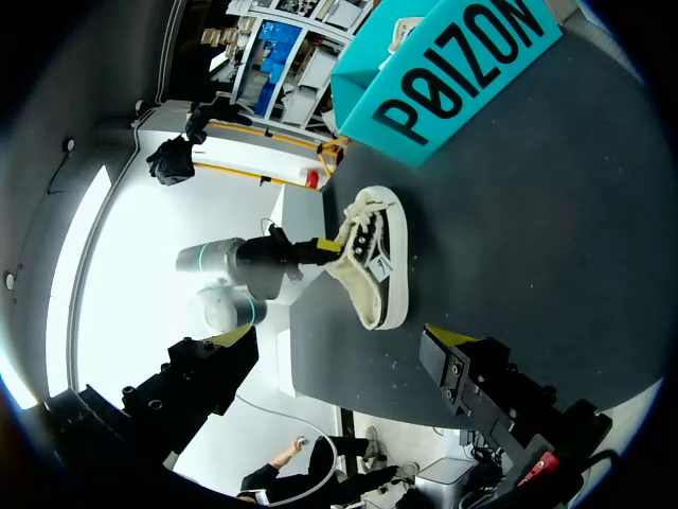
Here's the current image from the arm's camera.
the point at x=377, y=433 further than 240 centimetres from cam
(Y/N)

N

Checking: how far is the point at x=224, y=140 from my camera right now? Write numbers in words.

one hundred ninety-two centimetres

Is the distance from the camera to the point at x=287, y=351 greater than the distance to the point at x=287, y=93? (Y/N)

N

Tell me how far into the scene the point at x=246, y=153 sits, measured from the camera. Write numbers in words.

two hundred eight centimetres

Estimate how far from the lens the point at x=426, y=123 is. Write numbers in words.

twenty-seven centimetres

